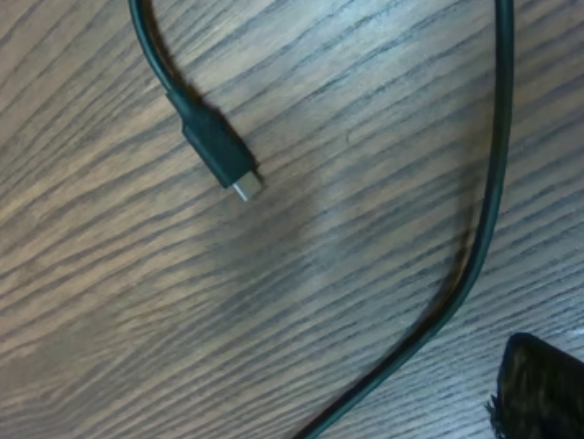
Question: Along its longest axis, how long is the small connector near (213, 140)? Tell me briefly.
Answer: About 0.038 m, I think.

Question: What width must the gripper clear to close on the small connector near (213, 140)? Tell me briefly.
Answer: Around 0.013 m, I'd say.

